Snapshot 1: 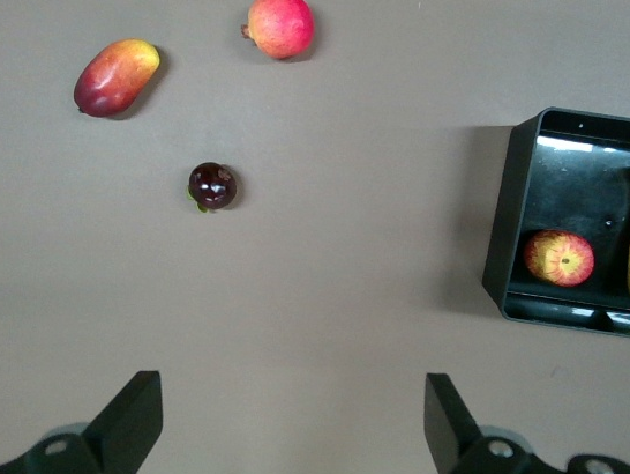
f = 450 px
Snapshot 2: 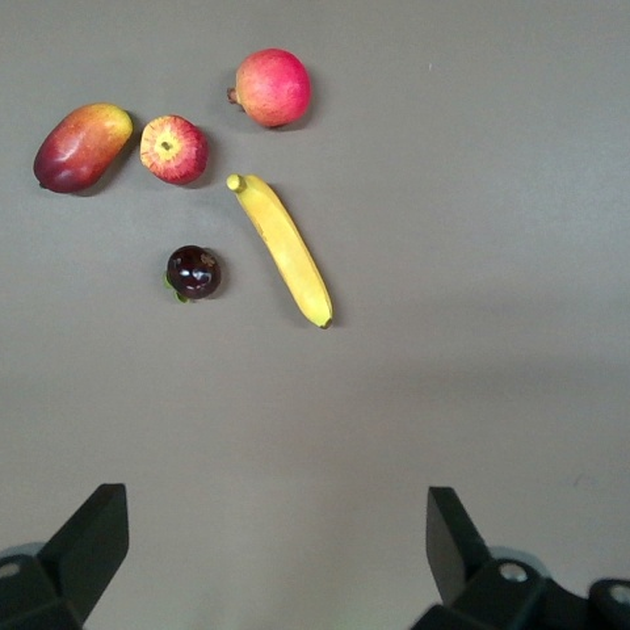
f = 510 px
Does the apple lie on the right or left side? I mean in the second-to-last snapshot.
right

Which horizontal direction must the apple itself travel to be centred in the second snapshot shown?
right

